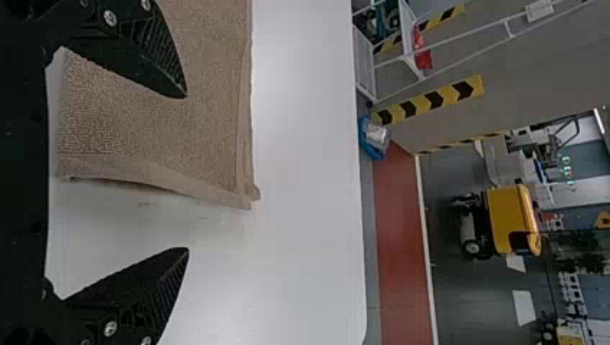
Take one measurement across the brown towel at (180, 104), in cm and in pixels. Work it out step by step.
Actual size ≈ 16.6 cm
Endpoints: (61, 104), (249, 104)
Size in pixels = 249 - 61 = 188 px
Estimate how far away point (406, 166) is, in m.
2.876
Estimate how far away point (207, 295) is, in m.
0.266
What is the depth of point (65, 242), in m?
0.202
